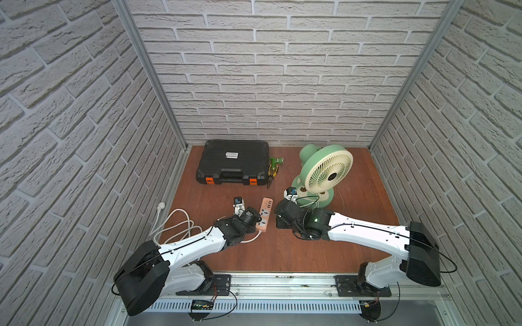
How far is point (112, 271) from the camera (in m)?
0.71
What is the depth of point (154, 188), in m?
0.96
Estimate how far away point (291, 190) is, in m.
0.71
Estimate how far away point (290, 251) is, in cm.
84.4
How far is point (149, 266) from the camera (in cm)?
48.7
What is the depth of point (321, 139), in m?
1.22
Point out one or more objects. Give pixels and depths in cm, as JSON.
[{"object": "black tool case", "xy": [227, 162], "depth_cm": 105.5}, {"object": "green hose nozzle", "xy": [280, 161], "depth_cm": 111.5}, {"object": "yellow black pliers", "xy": [271, 176], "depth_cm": 107.0}]
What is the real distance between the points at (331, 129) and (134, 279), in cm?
110.3
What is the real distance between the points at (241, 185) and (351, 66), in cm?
77.1
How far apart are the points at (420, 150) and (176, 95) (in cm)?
119.3
